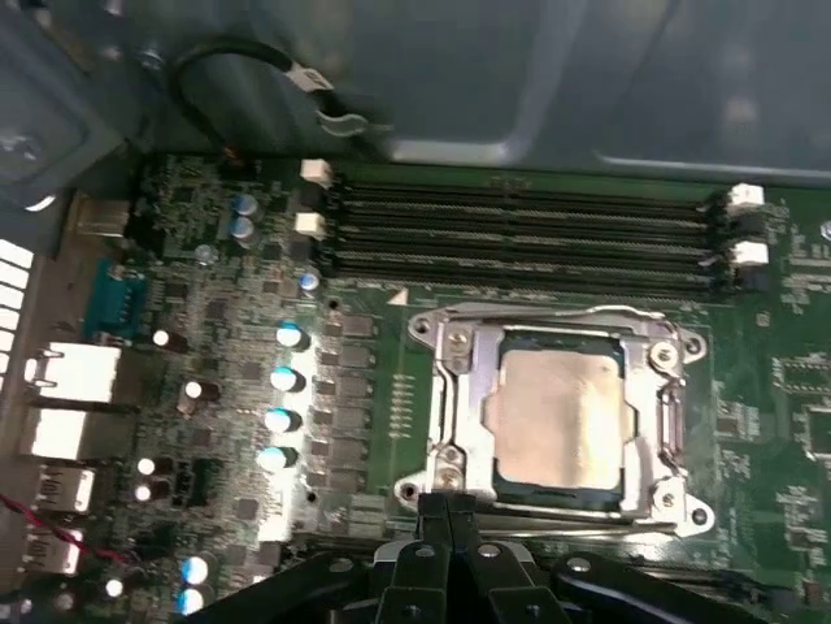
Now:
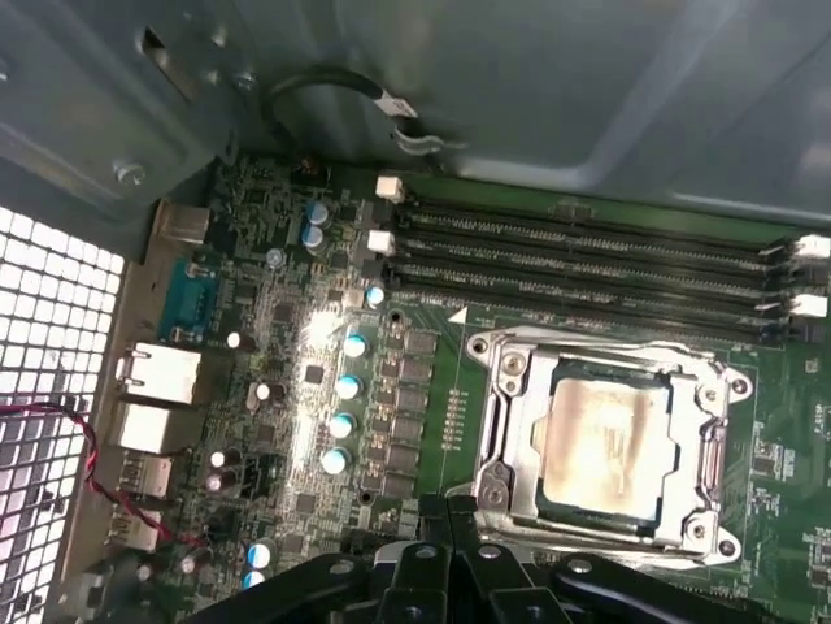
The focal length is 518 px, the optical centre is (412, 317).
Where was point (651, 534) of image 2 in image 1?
[617, 508]
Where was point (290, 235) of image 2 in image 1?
[220, 231]
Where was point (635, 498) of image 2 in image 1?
[596, 470]
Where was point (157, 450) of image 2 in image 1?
[74, 457]
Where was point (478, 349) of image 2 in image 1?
[421, 329]
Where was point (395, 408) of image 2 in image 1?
[337, 398]
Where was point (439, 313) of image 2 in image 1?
[378, 297]
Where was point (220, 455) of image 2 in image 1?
[149, 462]
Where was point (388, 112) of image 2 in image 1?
[304, 87]
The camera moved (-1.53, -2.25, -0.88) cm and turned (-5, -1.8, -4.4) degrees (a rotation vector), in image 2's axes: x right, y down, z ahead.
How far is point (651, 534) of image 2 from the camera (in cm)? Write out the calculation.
Match in image 1: (617, 508)
Lens distortion: small
With the camera's turn undone = (617, 508) rotated by (5, 1.8, 4.4) degrees = (616, 476)
Shift in y = 476 - 534 = -58 px
Pixels from centre = 476 - 317 = 159 px
Depth = (focal length * move down - pixels from centre * move ahead) / shift = (518 * (-2.25) - 159 * (-0.88)) / (-58) = (-1165.5 - (-139.92)) / (-58) = -1025.58 / (-58) = 17.7 cm
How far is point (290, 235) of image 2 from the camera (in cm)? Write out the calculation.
Match in image 1: (220, 231)
Lens distortion: small
With the camera's turn undone = (220, 231) rotated by (5, 1.8, 4.4) degrees = (244, 171)
Shift in y = 171 - 235 = -64 px
Pixels from centre = 171 - 317 = -146 px
Depth = (focal length * move down - pixels from centre * move ahead) / shift = (518 * (-2.25) - (-146) * (-0.88)) / (-64) = (-1165.5 - 128.48) / (-64) = -1293.98 / (-64) = 20.2 cm
